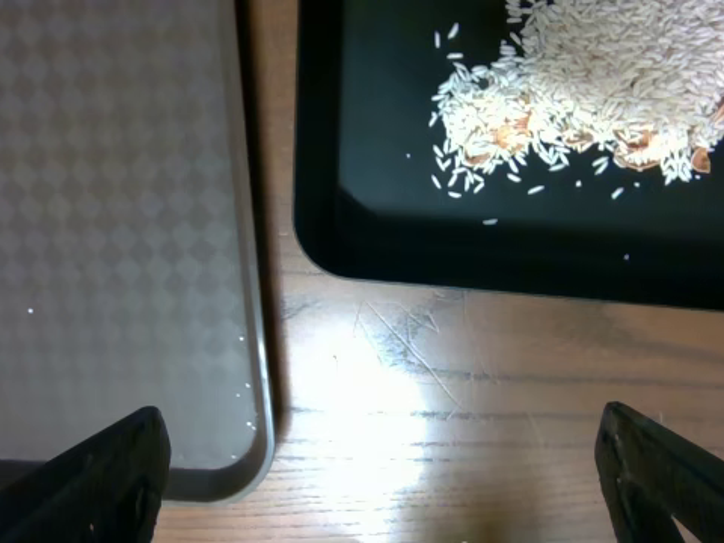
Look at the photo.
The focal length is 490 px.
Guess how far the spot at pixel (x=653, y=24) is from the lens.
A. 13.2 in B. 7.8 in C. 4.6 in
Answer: B
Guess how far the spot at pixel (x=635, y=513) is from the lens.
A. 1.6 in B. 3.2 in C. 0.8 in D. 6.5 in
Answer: B
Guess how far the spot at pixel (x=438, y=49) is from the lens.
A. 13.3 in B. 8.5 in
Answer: B
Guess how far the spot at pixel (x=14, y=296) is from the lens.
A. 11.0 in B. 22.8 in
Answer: A
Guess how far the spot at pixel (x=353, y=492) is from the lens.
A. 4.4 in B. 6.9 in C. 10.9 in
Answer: C
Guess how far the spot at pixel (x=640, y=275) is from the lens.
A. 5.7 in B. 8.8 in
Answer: B
